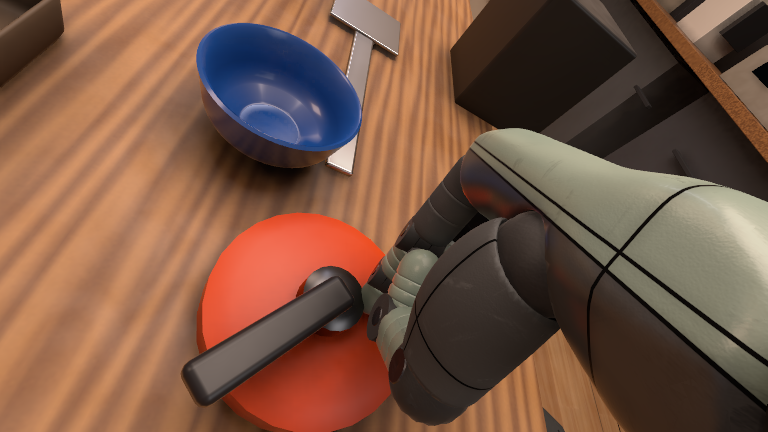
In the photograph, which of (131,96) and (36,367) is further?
(131,96)

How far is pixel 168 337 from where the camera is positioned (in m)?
0.17

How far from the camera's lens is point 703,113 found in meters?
1.61

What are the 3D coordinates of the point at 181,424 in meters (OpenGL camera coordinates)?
(-0.092, -0.095, -0.161)

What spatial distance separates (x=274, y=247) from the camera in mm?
199

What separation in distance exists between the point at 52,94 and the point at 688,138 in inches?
84.69

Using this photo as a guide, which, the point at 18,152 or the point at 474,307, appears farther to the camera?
the point at 18,152

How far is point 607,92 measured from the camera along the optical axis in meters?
2.11

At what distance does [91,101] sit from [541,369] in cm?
155.8

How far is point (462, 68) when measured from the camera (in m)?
0.47

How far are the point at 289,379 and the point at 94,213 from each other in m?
0.13

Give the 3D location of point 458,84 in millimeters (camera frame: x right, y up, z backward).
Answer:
(97, 172, -462)

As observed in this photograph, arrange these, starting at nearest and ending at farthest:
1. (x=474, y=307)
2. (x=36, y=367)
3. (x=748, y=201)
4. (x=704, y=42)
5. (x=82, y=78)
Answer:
(x=748, y=201) → (x=474, y=307) → (x=36, y=367) → (x=82, y=78) → (x=704, y=42)

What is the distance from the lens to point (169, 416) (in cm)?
16.0

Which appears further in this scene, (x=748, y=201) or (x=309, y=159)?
(x=309, y=159)

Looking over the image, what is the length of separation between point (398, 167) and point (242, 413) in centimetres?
23.1

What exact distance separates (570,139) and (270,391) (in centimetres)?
247.3

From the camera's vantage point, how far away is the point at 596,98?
2169mm

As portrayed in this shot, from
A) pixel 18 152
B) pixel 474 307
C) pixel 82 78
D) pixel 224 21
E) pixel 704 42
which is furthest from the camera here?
pixel 704 42

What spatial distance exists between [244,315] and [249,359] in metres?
0.04

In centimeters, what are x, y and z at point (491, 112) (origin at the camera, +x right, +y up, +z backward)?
(14.0, 13.5, -46.2)

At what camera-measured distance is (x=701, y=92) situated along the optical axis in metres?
1.92

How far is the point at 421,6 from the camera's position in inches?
22.04
